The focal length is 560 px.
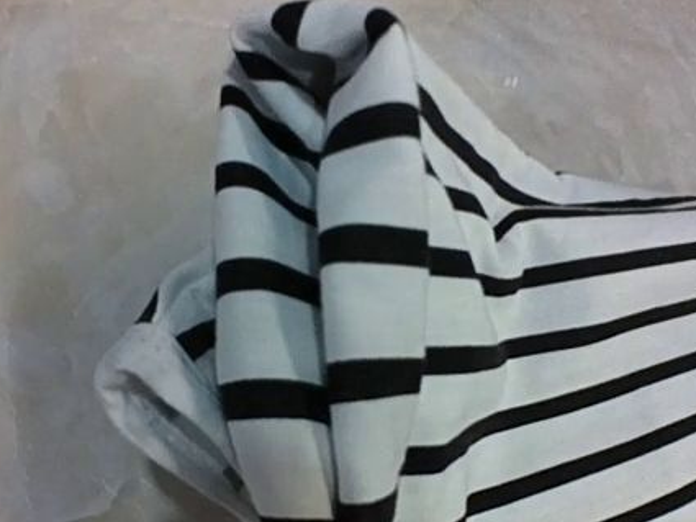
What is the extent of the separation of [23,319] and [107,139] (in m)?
0.067

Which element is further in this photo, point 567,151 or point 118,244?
point 567,151

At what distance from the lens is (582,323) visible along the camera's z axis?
0.150 meters

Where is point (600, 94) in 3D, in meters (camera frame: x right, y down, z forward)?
(0.117, -0.079, 0.234)

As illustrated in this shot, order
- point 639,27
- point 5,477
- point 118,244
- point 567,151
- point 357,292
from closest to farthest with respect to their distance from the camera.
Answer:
1. point 357,292
2. point 5,477
3. point 118,244
4. point 567,151
5. point 639,27

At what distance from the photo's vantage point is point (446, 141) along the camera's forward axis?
0.156m

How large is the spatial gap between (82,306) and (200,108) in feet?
0.261

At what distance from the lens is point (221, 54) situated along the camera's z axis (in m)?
0.197

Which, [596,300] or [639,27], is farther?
[639,27]

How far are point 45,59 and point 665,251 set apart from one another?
0.232 m

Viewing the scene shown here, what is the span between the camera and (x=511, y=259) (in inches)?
6.14

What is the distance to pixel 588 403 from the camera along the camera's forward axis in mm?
142

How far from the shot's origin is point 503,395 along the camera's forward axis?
0.140 metres

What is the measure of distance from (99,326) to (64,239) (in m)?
0.031

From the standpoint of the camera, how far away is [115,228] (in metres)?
0.165

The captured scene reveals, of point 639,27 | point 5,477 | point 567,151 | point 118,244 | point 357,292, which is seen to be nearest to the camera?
point 357,292

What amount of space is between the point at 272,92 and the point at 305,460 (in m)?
0.063

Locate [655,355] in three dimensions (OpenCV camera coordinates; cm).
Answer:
(9.4, 2.7, 15.0)

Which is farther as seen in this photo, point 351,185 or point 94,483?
point 94,483

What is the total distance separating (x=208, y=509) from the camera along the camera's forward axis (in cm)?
14.0

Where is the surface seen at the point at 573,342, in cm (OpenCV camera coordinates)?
(6.4, 2.2, 14.7)

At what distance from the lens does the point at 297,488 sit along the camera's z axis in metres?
0.072

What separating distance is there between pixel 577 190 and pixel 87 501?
18.4 centimetres
